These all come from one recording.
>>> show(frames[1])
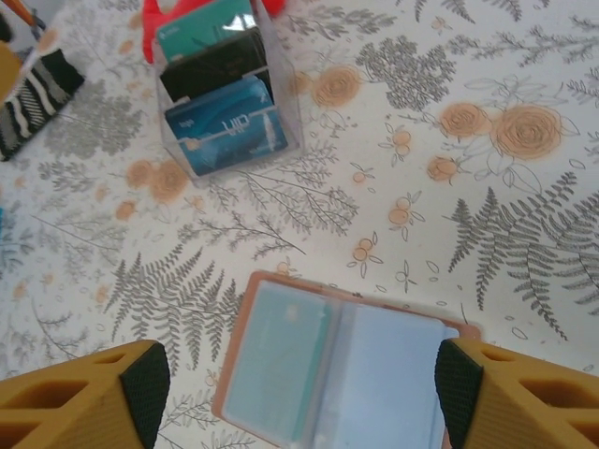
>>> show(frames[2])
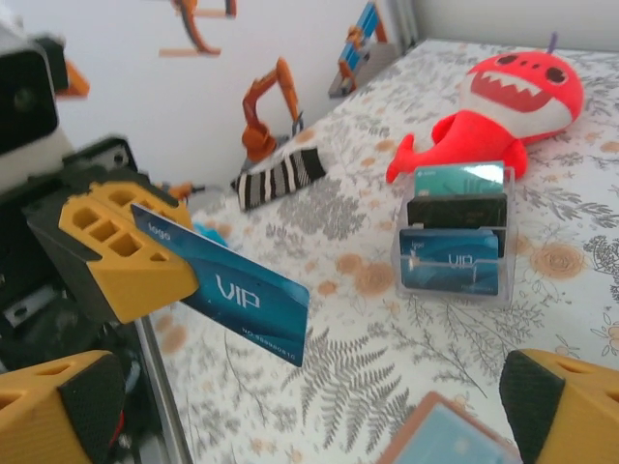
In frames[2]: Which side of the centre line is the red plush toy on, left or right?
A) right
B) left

A

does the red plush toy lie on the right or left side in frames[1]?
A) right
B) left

B

